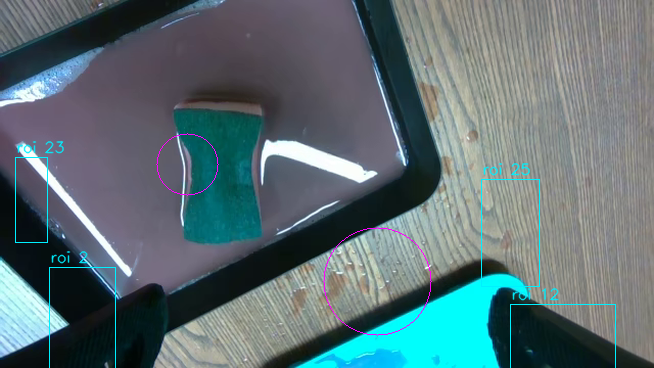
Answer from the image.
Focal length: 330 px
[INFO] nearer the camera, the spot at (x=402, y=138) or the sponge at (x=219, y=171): The sponge at (x=219, y=171).
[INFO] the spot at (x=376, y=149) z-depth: 10.1 in.
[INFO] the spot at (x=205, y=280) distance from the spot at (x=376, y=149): 6.6 in.
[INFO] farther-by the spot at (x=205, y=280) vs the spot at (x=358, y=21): 1.4 in.
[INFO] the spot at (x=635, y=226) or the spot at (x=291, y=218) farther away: The spot at (x=635, y=226).
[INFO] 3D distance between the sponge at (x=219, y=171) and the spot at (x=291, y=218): 2.9 in.
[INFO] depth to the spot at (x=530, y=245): 13.0 in.
